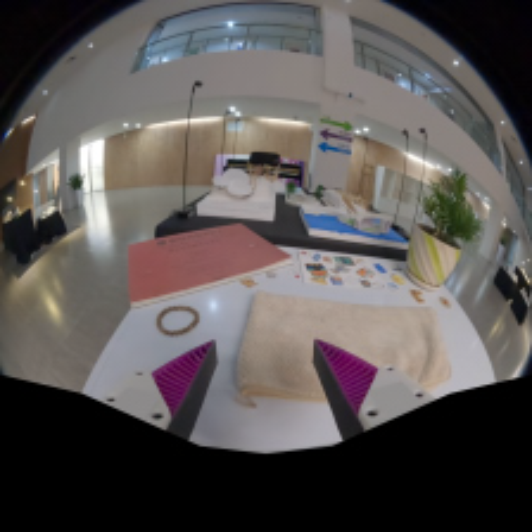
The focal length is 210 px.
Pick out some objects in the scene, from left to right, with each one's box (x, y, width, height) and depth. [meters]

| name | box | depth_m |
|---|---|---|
| red book | [128, 223, 164, 83] | 0.449 |
| black stand | [176, 81, 26, 137] | 0.799 |
| beige cloth | [238, 292, 213, 109] | 0.256 |
| potted green plant | [285, 178, 12, 19] | 1.206 |
| sticker sheet | [299, 249, 112, 43] | 0.498 |
| blue board | [302, 214, 106, 28] | 0.801 |

